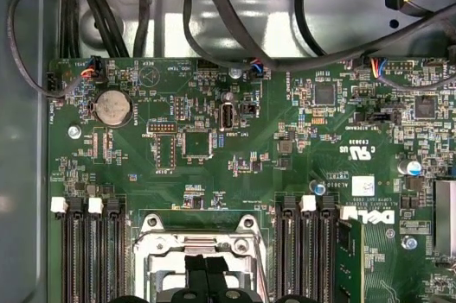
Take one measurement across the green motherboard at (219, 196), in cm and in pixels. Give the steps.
Physical size ≈ 22.4 cm
Edges: (50, 195), (434, 199)
Size in the image = sqrt((434 - 50)^2 + (199 - 195)^2) = 384 px
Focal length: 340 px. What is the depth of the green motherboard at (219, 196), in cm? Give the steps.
Distance from the camera = focal length * physical size / size in the image = 340 * 22.4 / 384 = 19.8 cm
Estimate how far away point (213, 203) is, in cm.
20.0
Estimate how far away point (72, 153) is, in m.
0.202
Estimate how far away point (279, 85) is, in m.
0.199
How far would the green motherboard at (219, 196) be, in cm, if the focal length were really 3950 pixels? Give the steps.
Distance from the camera = focal length * physical size / size in the image = 3950 * 22.4 / 384 = 230.4 cm
